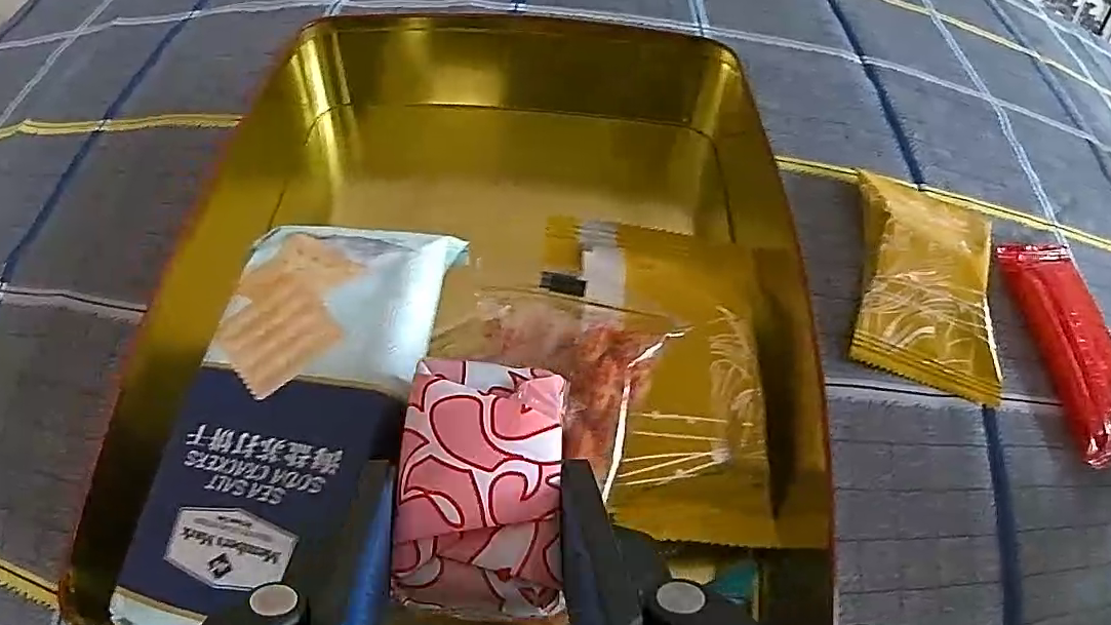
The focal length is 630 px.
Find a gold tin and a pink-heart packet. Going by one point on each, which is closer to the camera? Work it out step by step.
Gold tin: at (518, 78), depth: about 24.9 cm
Pink-heart packet: at (482, 475), depth: about 11.0 cm
Comparison: 11.0 < 24.9
Closer: pink-heart packet
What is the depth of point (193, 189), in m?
0.250
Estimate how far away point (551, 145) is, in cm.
25.3
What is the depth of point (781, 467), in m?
0.156
